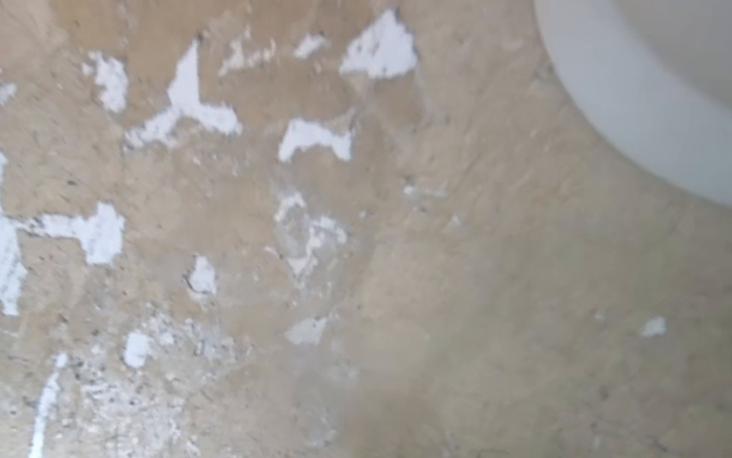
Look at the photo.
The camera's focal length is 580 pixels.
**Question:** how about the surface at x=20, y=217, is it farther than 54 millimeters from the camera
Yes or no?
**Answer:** yes

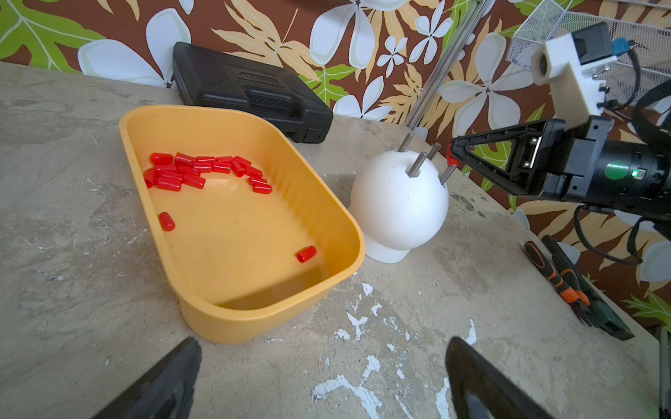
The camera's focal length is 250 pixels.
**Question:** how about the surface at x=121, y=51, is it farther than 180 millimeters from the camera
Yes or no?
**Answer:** yes

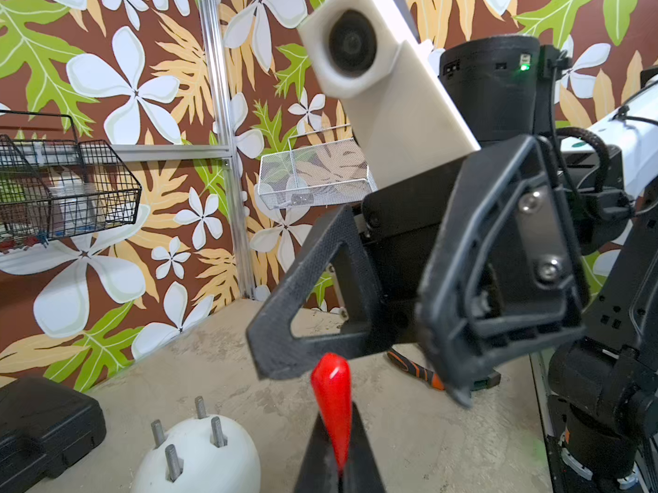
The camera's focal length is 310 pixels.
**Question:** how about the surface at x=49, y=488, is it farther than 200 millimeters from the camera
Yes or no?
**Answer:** yes

